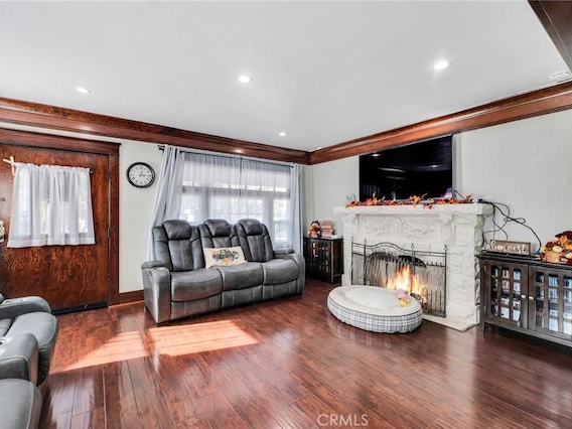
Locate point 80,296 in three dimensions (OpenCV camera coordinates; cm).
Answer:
(-266, 105, 339)

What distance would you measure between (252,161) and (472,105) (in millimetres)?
3200

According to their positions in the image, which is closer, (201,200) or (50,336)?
(50,336)

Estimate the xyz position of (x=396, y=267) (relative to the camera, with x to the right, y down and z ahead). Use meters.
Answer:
(1.56, 0.75, 3.98)

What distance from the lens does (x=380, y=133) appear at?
426 cm

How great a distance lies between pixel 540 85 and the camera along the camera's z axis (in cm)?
272

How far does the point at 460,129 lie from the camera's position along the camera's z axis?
348cm

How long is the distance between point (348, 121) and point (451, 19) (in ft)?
6.42

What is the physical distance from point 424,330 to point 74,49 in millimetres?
4103

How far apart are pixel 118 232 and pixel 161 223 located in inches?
22.1

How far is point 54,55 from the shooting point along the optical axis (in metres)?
2.06

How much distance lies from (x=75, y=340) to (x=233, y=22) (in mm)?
3125

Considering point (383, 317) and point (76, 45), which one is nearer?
point (76, 45)

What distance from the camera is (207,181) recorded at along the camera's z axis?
436 centimetres

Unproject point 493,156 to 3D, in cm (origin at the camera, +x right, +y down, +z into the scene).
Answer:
(238, -67, 327)

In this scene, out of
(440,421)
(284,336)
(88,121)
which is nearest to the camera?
(440,421)

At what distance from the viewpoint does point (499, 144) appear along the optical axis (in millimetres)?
3228

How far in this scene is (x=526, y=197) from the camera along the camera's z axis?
3.04 metres

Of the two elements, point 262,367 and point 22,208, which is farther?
point 22,208

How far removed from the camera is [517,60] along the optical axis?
2.28 metres

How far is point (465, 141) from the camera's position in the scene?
3.50m

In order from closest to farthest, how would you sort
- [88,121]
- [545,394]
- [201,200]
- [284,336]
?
[545,394]
[284,336]
[88,121]
[201,200]

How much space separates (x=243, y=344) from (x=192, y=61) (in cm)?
255
